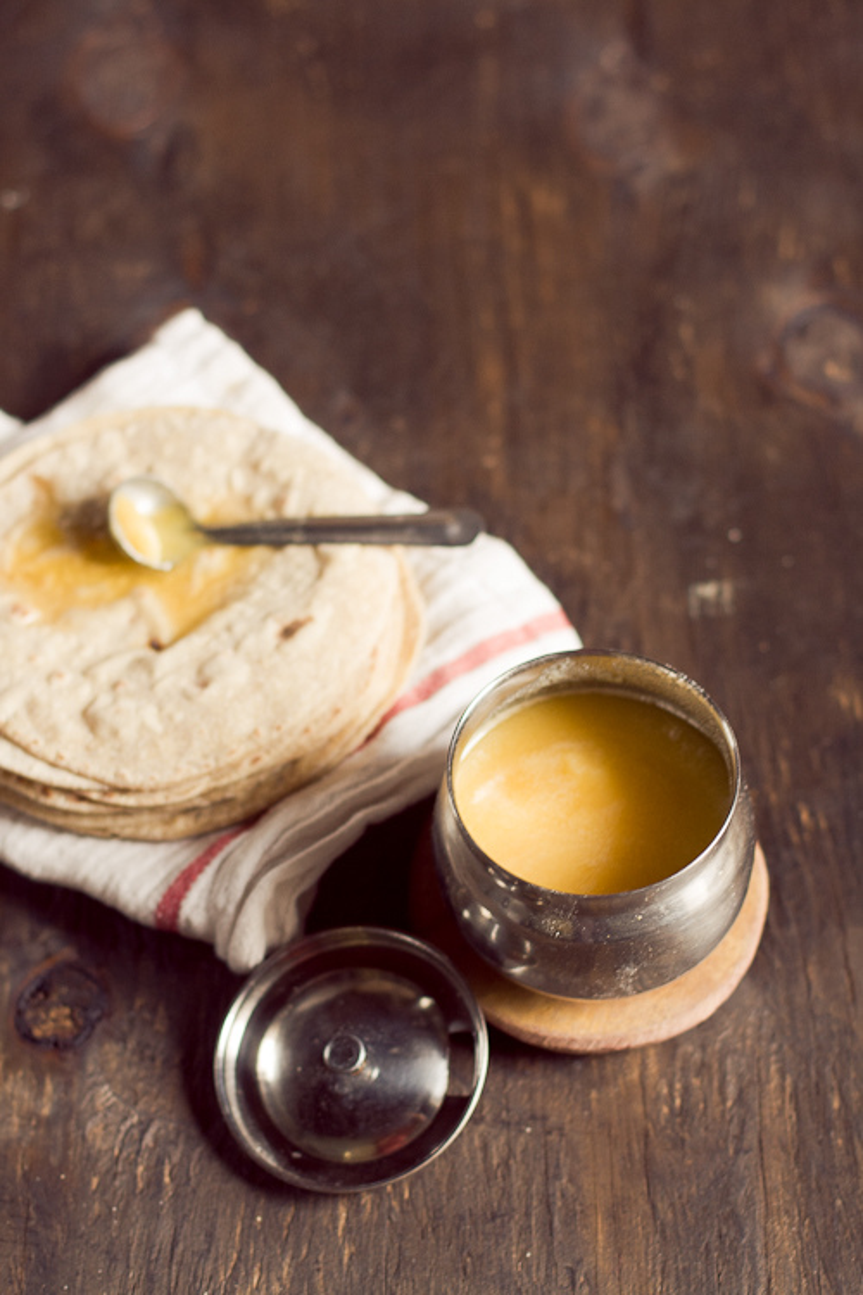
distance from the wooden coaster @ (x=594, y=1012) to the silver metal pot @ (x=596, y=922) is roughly 6.7 centimetres
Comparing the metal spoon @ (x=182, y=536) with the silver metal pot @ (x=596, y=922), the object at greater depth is the metal spoon.
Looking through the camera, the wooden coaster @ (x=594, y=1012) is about 60.3 centimetres away.
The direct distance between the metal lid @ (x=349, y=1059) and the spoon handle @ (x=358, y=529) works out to 17.6 centimetres.
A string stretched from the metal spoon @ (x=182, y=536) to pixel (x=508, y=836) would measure 16.7 centimetres.
